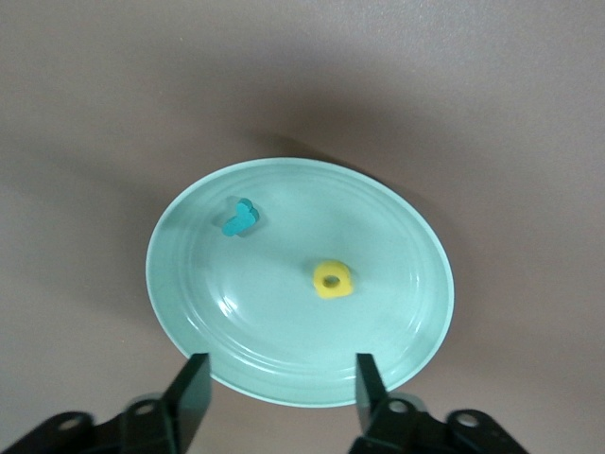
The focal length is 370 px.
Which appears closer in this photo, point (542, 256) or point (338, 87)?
point (338, 87)

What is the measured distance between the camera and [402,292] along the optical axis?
0.801ft

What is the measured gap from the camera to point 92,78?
206 mm

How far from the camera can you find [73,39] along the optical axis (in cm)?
19.7

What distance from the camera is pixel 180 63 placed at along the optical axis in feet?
0.647

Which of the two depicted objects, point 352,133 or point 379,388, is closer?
point 379,388

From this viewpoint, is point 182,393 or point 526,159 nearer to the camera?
point 182,393

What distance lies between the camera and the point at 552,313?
24.7cm

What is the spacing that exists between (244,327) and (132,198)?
12.1cm

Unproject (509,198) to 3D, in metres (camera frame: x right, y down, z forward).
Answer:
(0.119, -0.019, 0.212)

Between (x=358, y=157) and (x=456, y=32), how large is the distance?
7.7 cm

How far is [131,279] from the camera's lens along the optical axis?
274 millimetres

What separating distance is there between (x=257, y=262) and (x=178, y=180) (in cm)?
7.4

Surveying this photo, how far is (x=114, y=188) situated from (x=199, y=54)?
10.5 cm

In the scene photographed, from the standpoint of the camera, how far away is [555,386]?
27.7 centimetres

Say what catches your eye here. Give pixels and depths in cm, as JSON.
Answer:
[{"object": "green plate", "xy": [397, 236], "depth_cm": 22.3}]

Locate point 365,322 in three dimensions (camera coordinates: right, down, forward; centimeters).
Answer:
(4.3, 6.5, 26.3)

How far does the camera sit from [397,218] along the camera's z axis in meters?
0.213
